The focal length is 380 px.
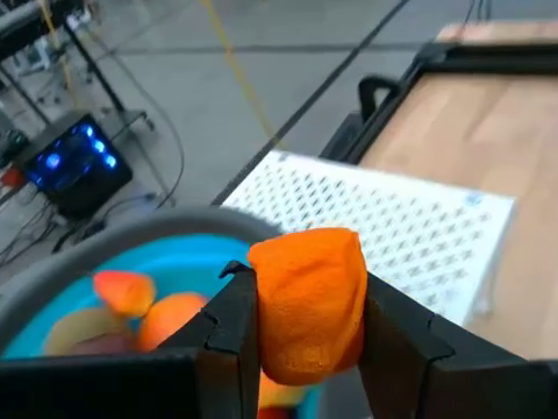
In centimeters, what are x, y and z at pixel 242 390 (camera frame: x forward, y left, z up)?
(6.0, 0.6, -2.9)

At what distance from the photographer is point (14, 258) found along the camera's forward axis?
2246mm

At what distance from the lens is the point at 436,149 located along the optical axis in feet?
1.674

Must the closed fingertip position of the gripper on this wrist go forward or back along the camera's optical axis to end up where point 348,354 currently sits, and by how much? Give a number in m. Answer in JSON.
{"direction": "back", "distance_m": 0.025}

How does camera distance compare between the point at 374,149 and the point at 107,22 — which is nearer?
the point at 374,149

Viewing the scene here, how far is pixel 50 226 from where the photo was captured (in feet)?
7.788

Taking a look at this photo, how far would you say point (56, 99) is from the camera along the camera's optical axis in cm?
371.8

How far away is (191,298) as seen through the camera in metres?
0.214

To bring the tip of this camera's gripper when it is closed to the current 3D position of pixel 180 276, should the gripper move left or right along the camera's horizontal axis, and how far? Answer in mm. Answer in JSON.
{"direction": "left", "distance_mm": 69}

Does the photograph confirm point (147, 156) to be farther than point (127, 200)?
Yes

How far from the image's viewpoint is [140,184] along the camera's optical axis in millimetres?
2420

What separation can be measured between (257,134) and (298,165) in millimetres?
2096

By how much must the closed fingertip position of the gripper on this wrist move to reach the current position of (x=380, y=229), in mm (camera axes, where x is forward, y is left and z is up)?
(161, -65, 6)

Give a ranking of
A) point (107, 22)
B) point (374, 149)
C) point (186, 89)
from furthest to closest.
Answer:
point (107, 22) → point (186, 89) → point (374, 149)

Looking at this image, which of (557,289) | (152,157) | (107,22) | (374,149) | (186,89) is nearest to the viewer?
(557,289)

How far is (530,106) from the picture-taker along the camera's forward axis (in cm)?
51.0

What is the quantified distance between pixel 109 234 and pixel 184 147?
8.013 ft

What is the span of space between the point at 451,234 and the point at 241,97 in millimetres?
2746

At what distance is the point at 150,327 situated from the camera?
20.9cm

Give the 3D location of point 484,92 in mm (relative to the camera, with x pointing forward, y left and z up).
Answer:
(563, -304, 173)

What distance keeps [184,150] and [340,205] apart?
2.381 m

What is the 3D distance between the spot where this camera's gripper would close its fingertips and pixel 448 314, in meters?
0.142

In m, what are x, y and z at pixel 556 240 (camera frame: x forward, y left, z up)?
(0.369, -0.270, -0.030)

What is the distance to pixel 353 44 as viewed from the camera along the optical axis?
2841 mm

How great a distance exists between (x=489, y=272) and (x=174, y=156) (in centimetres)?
246.5

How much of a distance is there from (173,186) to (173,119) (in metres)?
0.889

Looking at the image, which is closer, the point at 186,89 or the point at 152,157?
the point at 152,157
